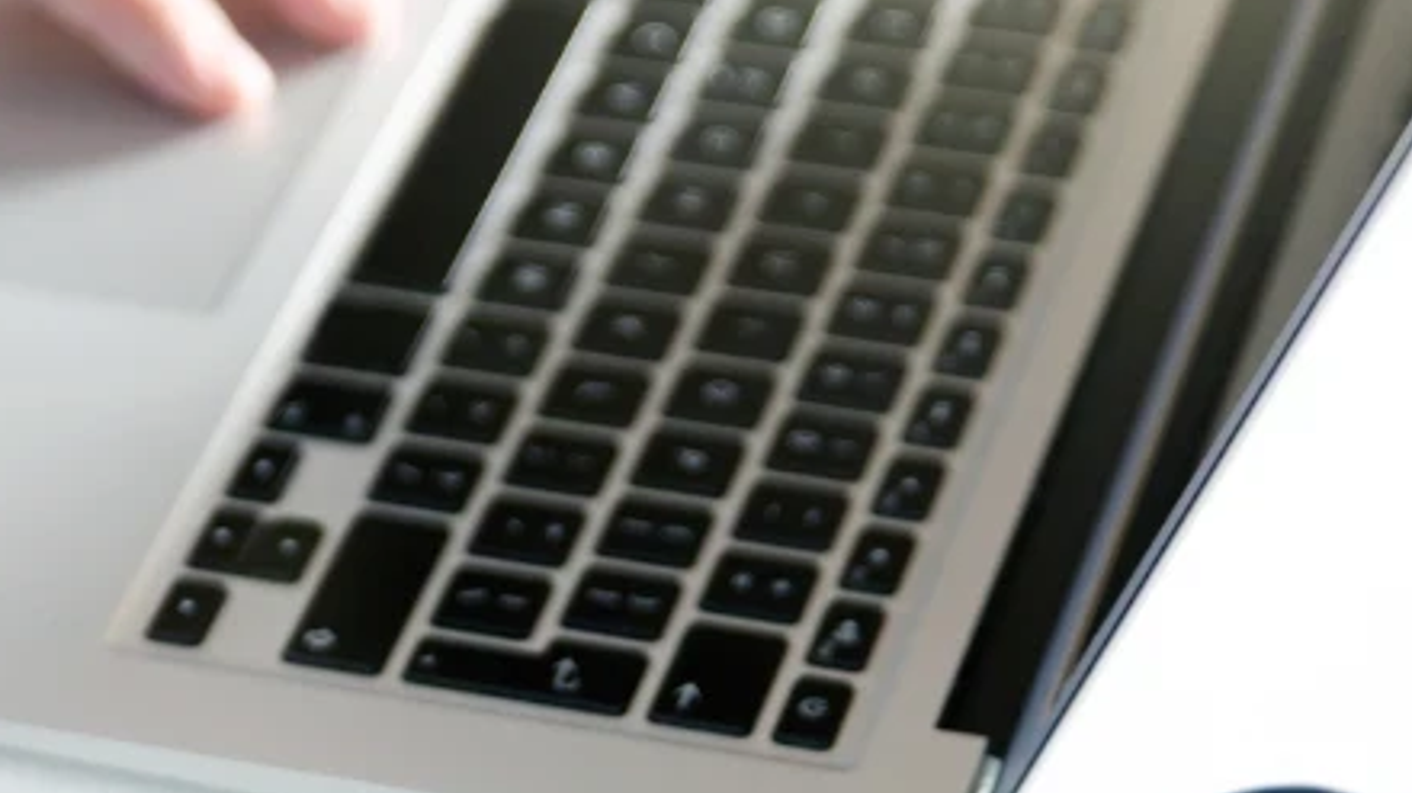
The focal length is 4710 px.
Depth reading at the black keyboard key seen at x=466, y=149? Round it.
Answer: 80cm
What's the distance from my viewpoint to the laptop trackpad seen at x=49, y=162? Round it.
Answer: 81cm
